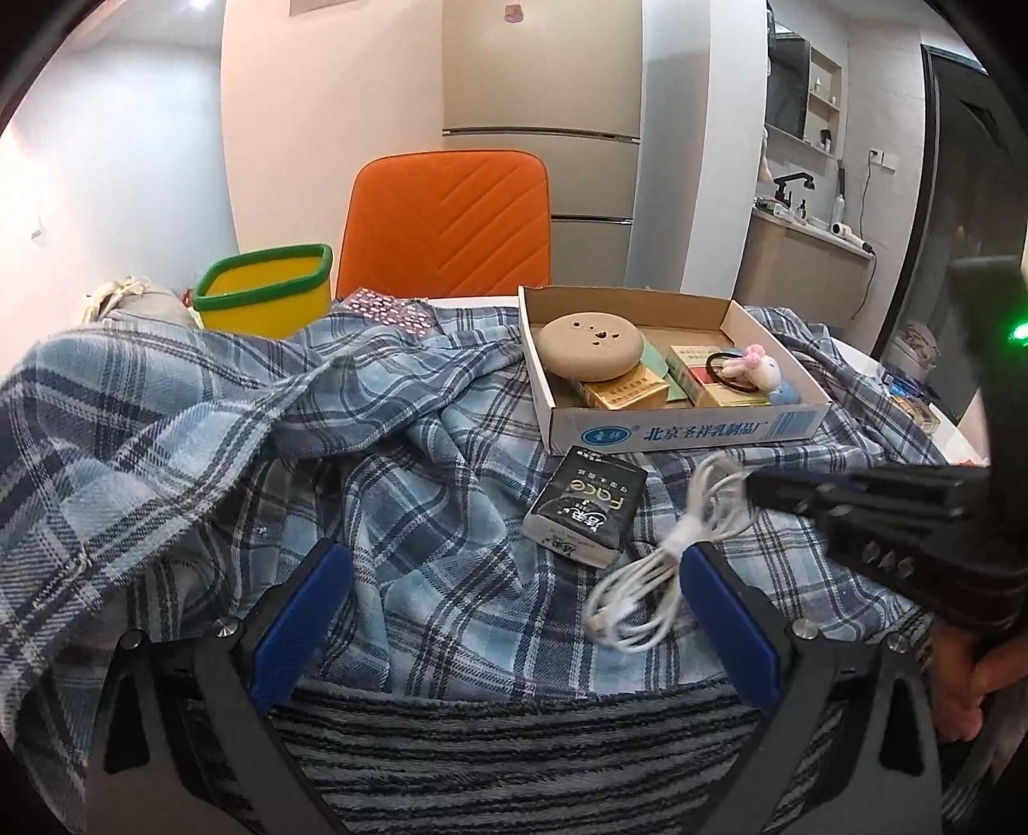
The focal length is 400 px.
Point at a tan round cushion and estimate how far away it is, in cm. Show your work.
Position in the image: (590, 346)
Opposite edges: (536, 347), (642, 347)
Span in the image = 642 - 536 = 106 px
Real span ~ 7.8 cm
Distance = focal length * real span / span in the image = 400 * 7.8 / 106 = 29.4 cm
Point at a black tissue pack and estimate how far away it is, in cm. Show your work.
Position in the image: (588, 507)
Opposite edges: (543, 489), (632, 523)
Span in the image = sqrt((632 - 543)**2 + (523 - 489)**2) = 95 px
Real span ~ 4.8 cm
Distance = focal length * real span / span in the image = 400 * 4.8 / 95 = 20.2 cm
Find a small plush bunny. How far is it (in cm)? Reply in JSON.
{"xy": [762, 369], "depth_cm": 25.7}
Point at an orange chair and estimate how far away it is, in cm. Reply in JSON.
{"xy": [450, 218], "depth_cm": 57.0}
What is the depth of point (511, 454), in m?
0.25
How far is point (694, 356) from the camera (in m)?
0.31
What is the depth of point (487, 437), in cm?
25.8
